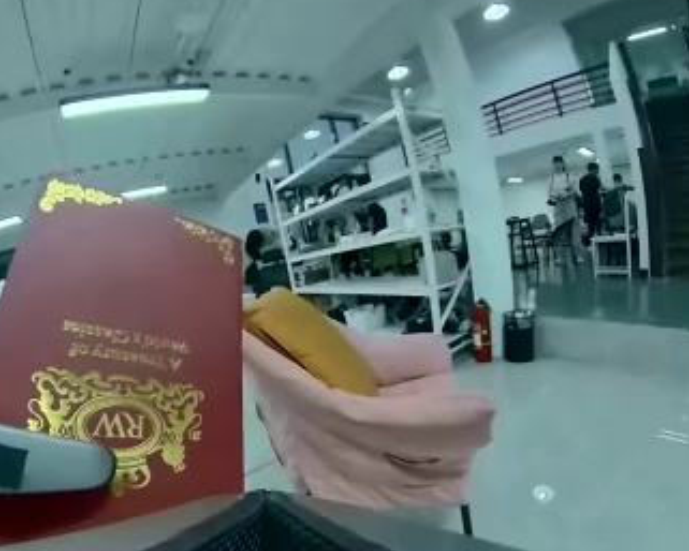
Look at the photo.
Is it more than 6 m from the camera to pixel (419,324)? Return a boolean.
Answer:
False
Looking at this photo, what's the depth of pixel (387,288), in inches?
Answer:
104.8
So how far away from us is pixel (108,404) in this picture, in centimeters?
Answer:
14.3
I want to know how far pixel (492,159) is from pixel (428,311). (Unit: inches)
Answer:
49.8
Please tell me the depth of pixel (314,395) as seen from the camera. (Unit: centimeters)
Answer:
67.7
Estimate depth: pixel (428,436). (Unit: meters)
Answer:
0.668
